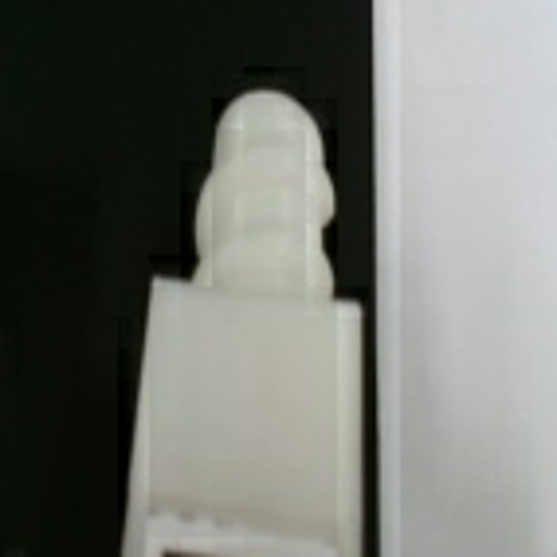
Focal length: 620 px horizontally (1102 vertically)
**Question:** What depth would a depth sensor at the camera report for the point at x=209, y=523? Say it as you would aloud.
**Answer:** seventy-eight millimetres

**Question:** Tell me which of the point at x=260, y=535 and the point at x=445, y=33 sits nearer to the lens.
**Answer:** the point at x=260, y=535

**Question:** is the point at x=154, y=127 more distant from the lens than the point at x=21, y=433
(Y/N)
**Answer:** Y

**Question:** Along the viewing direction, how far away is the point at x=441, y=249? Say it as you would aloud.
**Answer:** one hundred twenty-five millimetres

